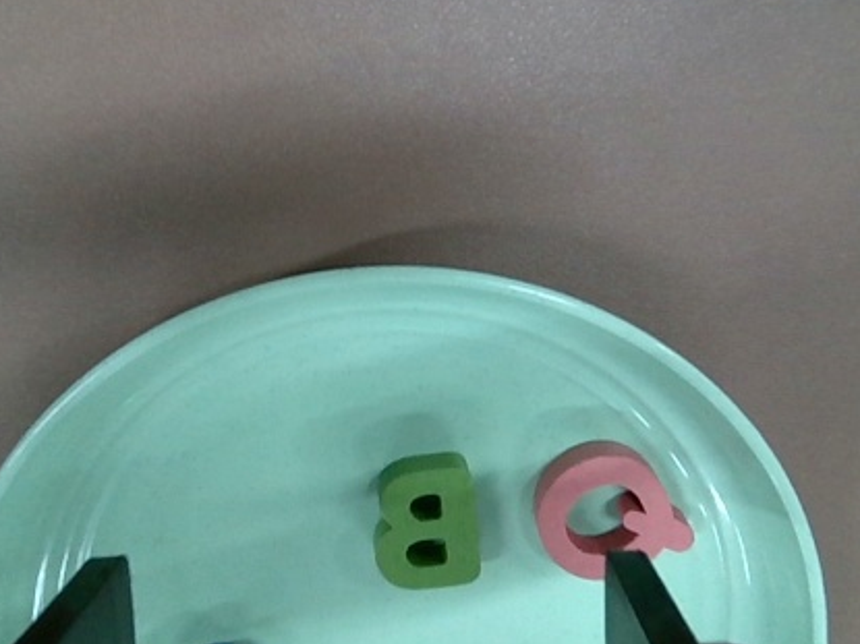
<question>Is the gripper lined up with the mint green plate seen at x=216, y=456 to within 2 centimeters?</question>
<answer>nope</answer>
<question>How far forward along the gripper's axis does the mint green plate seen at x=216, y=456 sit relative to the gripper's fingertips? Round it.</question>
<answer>1 inch</answer>
